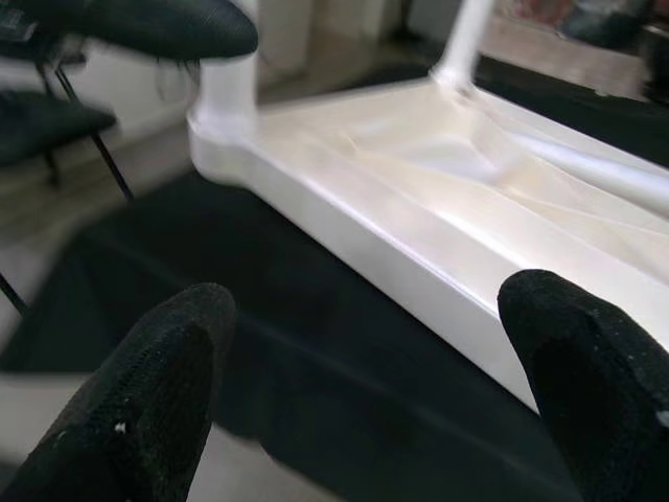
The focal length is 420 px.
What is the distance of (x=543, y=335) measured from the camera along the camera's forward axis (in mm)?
82

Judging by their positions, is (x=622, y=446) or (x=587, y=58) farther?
(x=587, y=58)

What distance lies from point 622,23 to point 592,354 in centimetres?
108.6

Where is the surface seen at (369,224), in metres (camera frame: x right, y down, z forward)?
(0.021, -0.013, 0.257)

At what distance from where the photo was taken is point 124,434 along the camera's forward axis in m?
0.058

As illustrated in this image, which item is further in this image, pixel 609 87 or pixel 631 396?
pixel 609 87

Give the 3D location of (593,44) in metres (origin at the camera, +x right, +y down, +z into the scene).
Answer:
(0.563, -0.439, 0.919)

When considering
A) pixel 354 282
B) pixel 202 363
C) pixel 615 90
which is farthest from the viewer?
pixel 615 90

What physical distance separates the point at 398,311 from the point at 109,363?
8.75 inches

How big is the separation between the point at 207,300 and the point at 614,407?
2.90 inches

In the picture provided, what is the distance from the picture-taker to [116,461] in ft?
0.187

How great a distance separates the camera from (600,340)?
0.066 metres

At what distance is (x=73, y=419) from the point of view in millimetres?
57

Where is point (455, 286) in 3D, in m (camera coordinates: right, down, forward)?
(0.067, 0.022, 0.234)

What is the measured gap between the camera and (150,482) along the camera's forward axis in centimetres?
6.2

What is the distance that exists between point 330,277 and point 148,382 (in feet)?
0.725

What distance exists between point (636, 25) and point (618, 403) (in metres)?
1.090

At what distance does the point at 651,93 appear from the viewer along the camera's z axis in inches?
34.76

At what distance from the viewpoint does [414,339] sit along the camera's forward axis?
264 millimetres

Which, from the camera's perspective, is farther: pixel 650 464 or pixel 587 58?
pixel 587 58

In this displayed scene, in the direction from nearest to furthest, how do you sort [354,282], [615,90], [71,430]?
1. [71,430]
2. [354,282]
3. [615,90]

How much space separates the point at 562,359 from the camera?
0.076 metres
